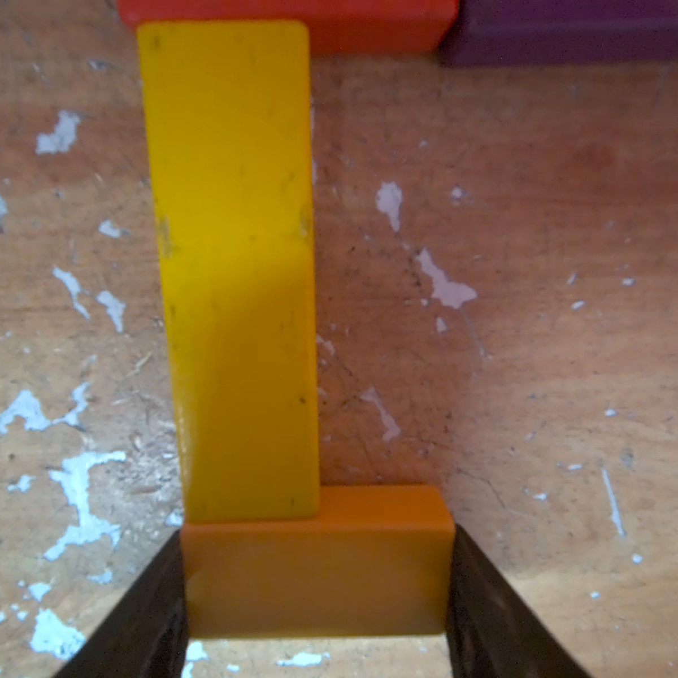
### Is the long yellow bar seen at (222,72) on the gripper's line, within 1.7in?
No.

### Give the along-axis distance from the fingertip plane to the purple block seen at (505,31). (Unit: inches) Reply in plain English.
0.8in more.

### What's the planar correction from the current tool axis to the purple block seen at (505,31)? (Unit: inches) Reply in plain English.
You'd move 1.3in to the right and 4.0in up.

